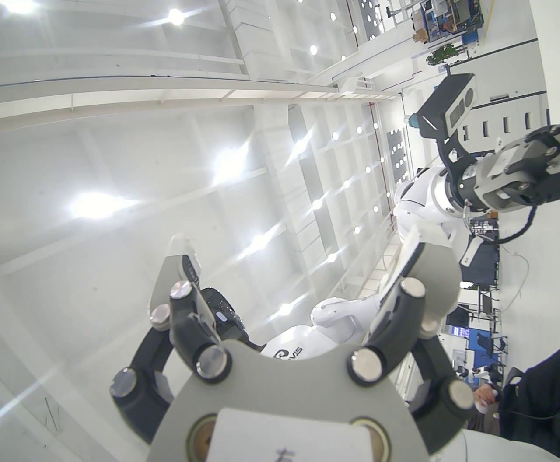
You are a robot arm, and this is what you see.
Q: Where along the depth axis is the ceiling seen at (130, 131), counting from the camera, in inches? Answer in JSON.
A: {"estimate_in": 83.8}
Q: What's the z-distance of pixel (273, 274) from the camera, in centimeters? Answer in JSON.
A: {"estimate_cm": 381.5}
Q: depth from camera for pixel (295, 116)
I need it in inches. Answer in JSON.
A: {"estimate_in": 166.7}
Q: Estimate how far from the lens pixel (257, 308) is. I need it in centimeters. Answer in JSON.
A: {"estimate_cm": 353.4}
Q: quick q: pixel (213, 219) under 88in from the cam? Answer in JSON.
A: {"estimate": false}
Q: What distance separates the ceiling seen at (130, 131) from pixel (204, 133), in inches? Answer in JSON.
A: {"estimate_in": 36.0}
